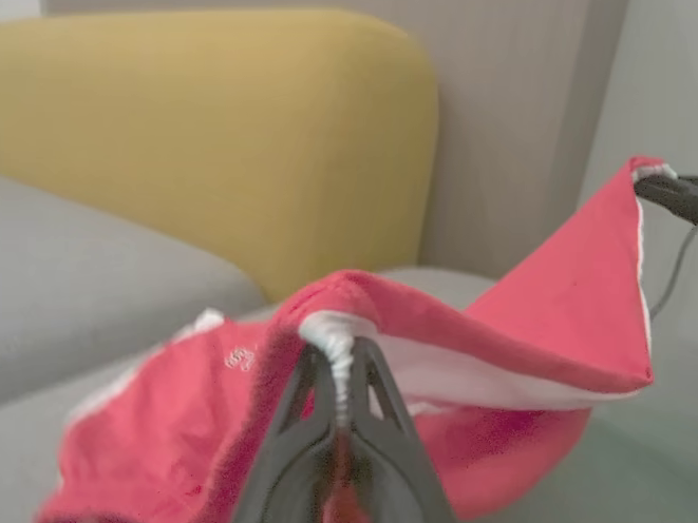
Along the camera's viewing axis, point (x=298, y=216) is 71.7 cm out.
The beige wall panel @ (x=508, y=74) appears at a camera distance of 80.6 cm.
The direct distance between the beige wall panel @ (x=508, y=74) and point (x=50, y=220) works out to 71.4 cm.
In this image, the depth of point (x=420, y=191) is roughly 86.8 cm.
